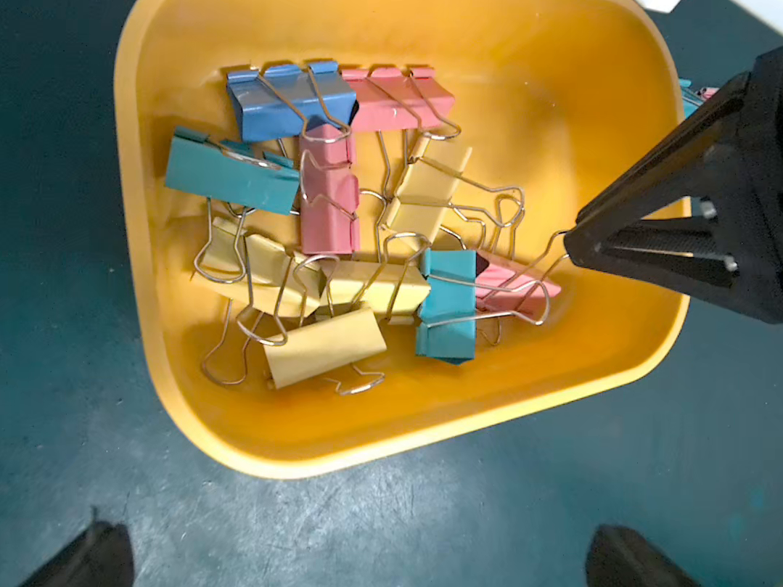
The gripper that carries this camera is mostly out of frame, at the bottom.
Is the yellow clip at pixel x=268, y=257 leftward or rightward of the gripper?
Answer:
Left
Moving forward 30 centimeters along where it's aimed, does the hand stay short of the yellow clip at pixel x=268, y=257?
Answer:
No
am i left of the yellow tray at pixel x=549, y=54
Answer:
Yes
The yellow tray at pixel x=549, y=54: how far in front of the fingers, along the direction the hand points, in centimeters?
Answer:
20.4 centimeters
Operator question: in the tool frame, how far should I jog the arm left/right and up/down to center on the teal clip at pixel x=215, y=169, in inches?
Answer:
Left: 2.2 inches, up: 1.5 inches
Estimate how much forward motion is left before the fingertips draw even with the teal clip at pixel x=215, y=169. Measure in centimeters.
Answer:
12.1 centimeters
